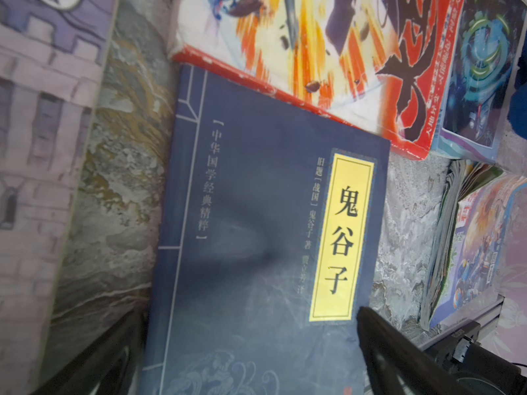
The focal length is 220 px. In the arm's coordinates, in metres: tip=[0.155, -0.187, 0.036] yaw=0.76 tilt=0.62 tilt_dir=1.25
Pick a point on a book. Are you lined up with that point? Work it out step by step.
Book: at (275, 188)
Spot straight below the gripper: (238, 304)
Gap right in the image ≈ 0.022 m
Gap up in the image ≈ 0.049 m
Image right, in the arm's axes = (cos(yaw), sin(yaw)) = (cos(0.76), sin(0.76)) = (0.725, 0.689)
Image up, in the arm's axes = (-sin(yaw), cos(yaw)) = (-0.689, 0.725)
Move = gap right × image right + gap up × image up = 0.022 × (0.725, 0.689) + 0.049 × (-0.689, 0.725) = (-0.018, 0.051) m
Goal = tip + move = (0.155, -0.187) + (-0.018, 0.051) = (0.137, -0.136) m
Distance to move = √((-0.018)² + 0.051²) = 0.054 m
Lined up (within 0.02 m)? 0.054 ≥ 0.02, so no
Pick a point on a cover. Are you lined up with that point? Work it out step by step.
Cover: at (493, 26)
Spot straight below the gripper: (238, 304)
Gap right in the image ≈ 0.314 m
Gap up in the image ≈ 0.184 m
Image right, in the arm's axes = (cos(yaw), sin(yaw)) = (cos(0.76), sin(0.76)) = (0.725, 0.689)
Image up, in the arm's axes = (-sin(yaw), cos(yaw)) = (-0.689, 0.725)
Move = gap right × image right + gap up × image up = 0.314 × (0.725, 0.689) + 0.184 × (-0.689, 0.725) = (0.101, 0.350) m
Goal = tip + move = (0.155, -0.187) + (0.101, 0.350) = (0.256, 0.163) m
Distance to move = √(0.101² + 0.350²) = 0.364 m
Lined up (within 0.02 m)? 0.364 ≥ 0.02, so no
